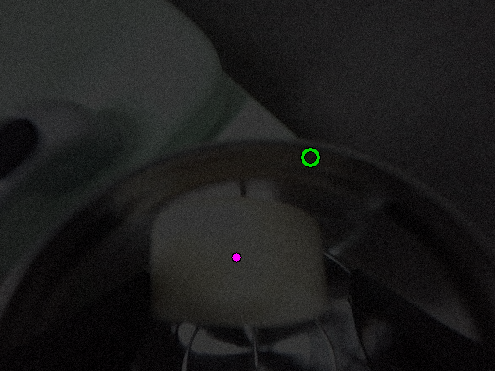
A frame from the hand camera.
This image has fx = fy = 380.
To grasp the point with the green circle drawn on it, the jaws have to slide right.
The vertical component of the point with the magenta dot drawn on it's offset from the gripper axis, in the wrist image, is 0.016 m up.
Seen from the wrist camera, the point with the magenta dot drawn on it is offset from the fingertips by 0.005 m left.
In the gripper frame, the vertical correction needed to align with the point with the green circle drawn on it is 0.043 m up.
